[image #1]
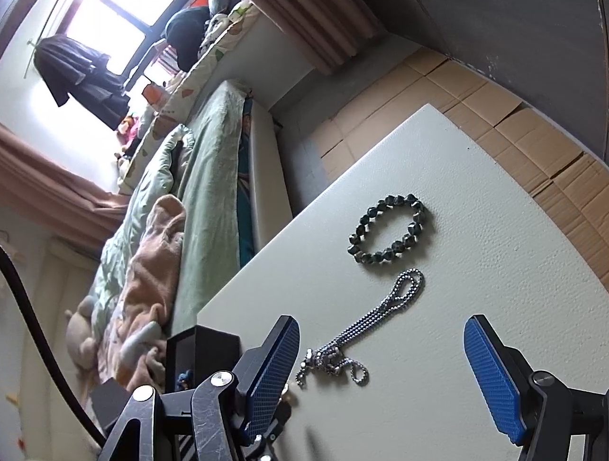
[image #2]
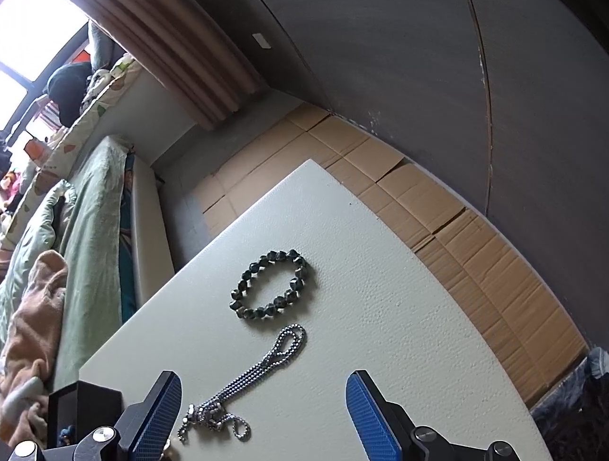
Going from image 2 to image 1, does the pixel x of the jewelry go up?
Yes
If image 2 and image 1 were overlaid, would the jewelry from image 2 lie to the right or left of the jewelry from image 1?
Left
